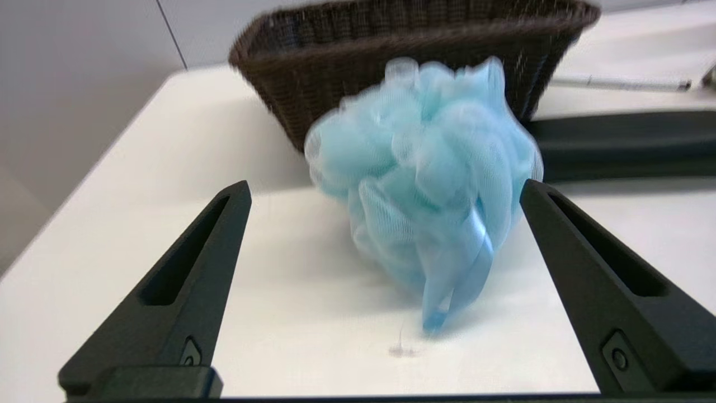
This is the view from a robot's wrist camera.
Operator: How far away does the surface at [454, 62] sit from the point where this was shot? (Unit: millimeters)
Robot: I'd estimate 289 millimeters.
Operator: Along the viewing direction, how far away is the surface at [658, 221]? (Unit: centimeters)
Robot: The surface at [658, 221] sits about 25.6 centimeters away.
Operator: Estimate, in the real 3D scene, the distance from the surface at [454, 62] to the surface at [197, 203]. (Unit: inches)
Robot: Close to 10.1 inches.
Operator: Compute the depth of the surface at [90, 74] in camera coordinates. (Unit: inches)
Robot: About 21.9 inches.
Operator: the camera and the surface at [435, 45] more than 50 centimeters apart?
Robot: Nope.
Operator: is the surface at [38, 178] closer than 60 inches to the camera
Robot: Yep.
